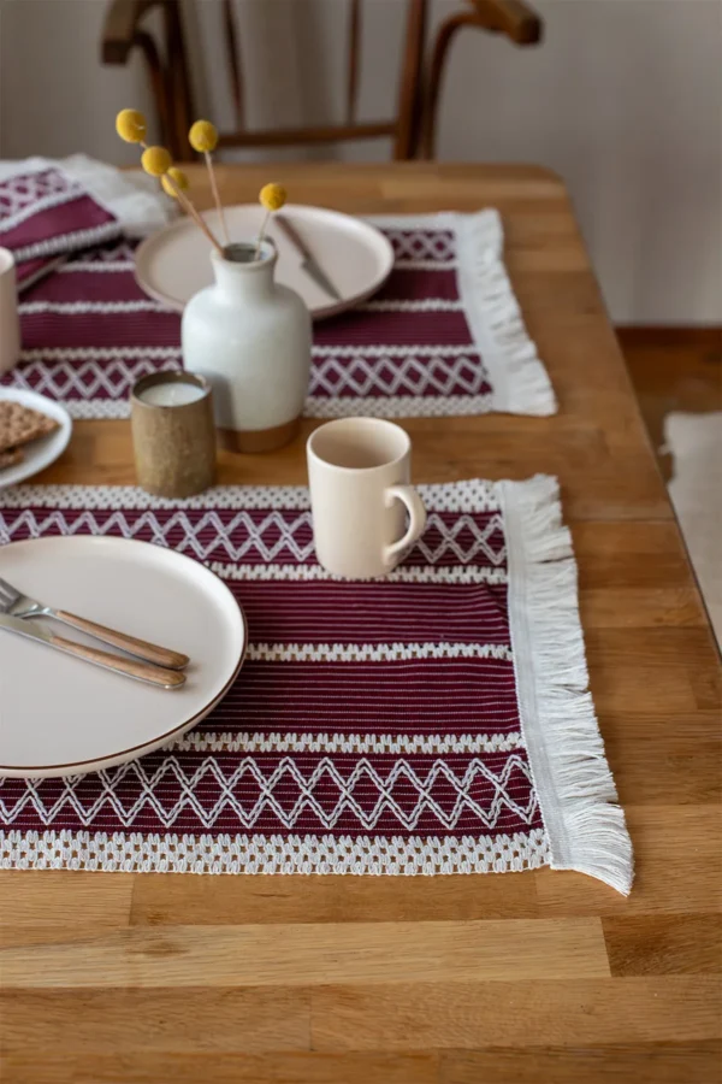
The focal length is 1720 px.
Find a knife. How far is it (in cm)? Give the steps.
Position in the image: (307, 258)
Endpoints: (277, 214), (337, 300)
Span in pixels = sqrt((337 - 277)^2 + (300 - 214)^2) = 105 px
Physical span ≈ 10.5 cm
Distance = focal length * physical span / span in pixels = 1720 * 10.5 / 105 = 172.0 cm
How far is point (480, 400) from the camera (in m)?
1.548
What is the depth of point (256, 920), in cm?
112.2
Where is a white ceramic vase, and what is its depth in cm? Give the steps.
Position in the image: (249, 349)
Endpoints: (235, 246), (264, 451)
Span in pixels = sqrt((264 - 235)^2 + (451 - 246)^2) = 207 px
Physical span ≈ 17.0 cm
Distance = focal length * physical span / span in pixels = 1720 * 17.0 / 207 = 141.3 cm
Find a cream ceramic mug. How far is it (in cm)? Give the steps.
Position in the image: (362, 496)
Endpoints: (356, 418), (367, 577)
Span in pixels = sqrt((367 - 356)^2 + (577 - 418)^2) = 159 px
Physical span ≈ 12.2 cm
Distance = focal length * physical span / span in pixels = 1720 * 12.2 / 159 = 132.0 cm
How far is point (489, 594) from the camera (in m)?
1.330
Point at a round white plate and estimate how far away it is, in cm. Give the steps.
Position in the image: (317, 228)
Endpoints: (136, 257), (391, 254)
Span in pixels = sqrt((391 - 136)^2 + (257 - 254)^2) = 255 px
Physical span ≈ 25.8 cm
Distance = focal length * physical span / span in pixels = 1720 * 25.8 / 255 = 174.0 cm
